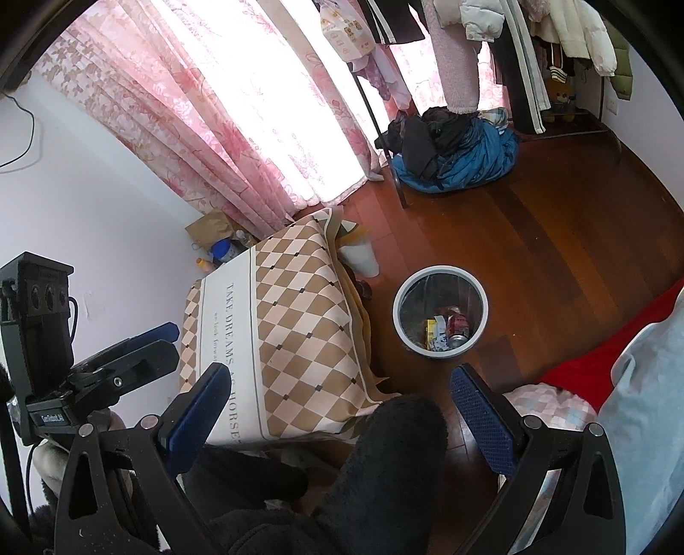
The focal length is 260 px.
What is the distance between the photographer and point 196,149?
88.7 cm

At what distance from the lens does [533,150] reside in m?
0.963

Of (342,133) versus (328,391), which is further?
(342,133)

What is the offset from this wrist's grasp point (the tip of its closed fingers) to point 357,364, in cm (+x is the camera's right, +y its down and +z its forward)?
(3.9, 12.3, 42.1)

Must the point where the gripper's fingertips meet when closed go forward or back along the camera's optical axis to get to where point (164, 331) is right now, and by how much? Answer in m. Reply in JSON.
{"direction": "forward", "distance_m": 0.086}

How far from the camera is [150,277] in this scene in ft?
3.502

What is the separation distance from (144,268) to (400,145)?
1.351 metres

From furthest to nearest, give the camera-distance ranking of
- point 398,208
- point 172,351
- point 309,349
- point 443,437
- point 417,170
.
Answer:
point 398,208, point 417,170, point 309,349, point 443,437, point 172,351

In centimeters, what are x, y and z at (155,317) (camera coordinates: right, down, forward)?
(-86.8, 13.3, 103.6)

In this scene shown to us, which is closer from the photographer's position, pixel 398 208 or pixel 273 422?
pixel 273 422

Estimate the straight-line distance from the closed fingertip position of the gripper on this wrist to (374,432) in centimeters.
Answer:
34.6

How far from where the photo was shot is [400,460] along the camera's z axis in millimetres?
344

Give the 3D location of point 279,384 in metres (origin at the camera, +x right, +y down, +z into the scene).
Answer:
(-0.130, 0.207, 0.545)

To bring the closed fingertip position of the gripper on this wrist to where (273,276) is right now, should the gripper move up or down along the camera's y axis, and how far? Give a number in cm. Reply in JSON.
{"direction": "up", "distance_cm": 7.4}

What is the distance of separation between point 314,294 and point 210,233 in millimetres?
1096

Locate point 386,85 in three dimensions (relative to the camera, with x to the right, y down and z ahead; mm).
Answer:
(197, -843, 835)

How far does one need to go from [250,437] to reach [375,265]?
0.761 metres

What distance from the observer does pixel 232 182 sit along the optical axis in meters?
1.070

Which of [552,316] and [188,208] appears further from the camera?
[188,208]

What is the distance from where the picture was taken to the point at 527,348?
694 mm

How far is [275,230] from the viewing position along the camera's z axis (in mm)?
1344

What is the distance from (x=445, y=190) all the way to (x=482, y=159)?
8.77 inches

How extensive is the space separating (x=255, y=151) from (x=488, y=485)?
1603mm

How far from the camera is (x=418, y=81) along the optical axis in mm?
948

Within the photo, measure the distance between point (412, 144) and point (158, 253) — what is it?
133.4 cm

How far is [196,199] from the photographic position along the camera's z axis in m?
1.276

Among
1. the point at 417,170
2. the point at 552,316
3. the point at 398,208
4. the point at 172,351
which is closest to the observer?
the point at 172,351
